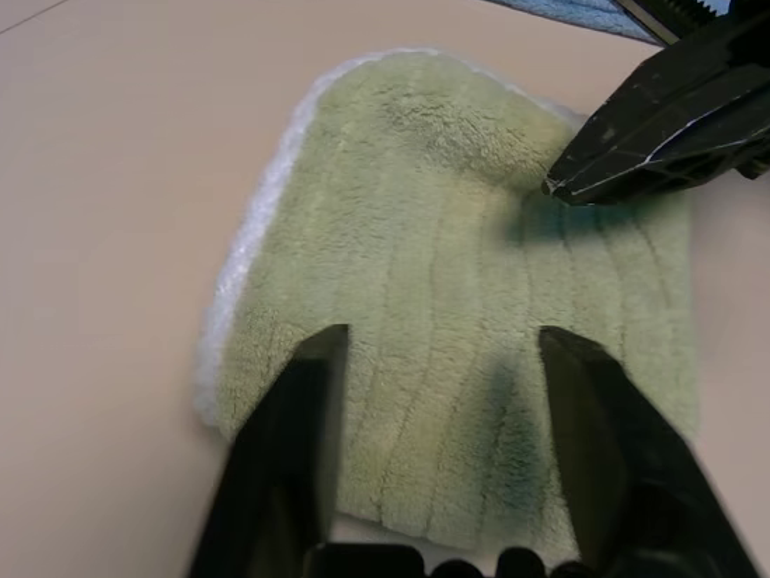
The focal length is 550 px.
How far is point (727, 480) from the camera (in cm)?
17.1
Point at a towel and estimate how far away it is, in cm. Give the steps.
Location: (400, 222)
Endpoints: (374, 520), (568, 112)
Size in the image = √((568 - 374)² + (520 - 112)²) = 452 px
Real size ≈ 13.2 cm
Distance from the camera = focal length · real size / size in the image = 550 · 13.2 / 452 = 16.1 cm
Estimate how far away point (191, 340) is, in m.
0.188
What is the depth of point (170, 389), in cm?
17.7
